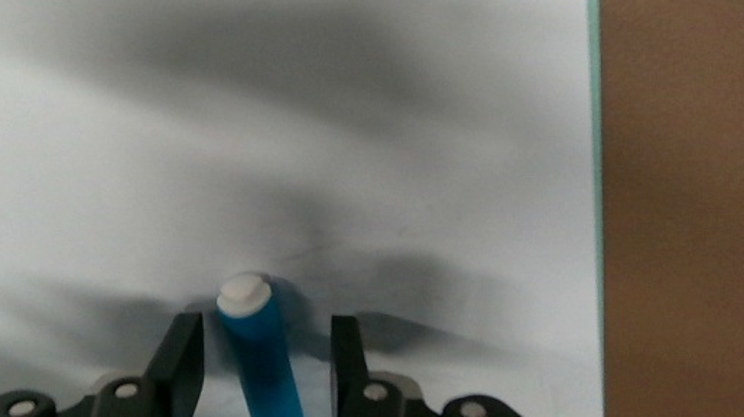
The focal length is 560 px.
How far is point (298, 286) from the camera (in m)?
0.16
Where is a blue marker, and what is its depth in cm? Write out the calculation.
Location: (267, 381)
Edge pixels: (243, 392), (293, 377)
Span in pixels = sqrt((293 - 243)**2 + (392 - 377)**2) = 52 px
Actual span ~ 1.5 cm
Distance from the camera = focal length * actual span / span in pixels = 560 * 1.5 / 52 = 16.2 cm
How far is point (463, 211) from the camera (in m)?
0.15
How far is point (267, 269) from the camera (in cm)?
15.9
